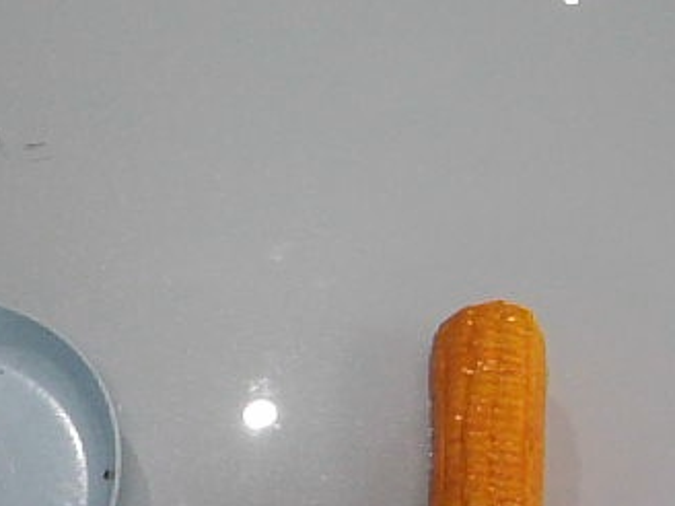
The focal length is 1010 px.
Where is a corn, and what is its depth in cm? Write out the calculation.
Position in the image: (488, 352)
Endpoints: (431, 490), (542, 492)
Apparent size = √((542 - 431)² + (492 - 490)²) = 111 px
Physical size ≈ 3.7 cm
Distance from the camera = focal length · physical size / apparent size = 1010 · 3.7 / 111 = 33.7 cm
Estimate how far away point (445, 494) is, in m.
0.337
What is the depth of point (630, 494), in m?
0.377
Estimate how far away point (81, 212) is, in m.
0.475
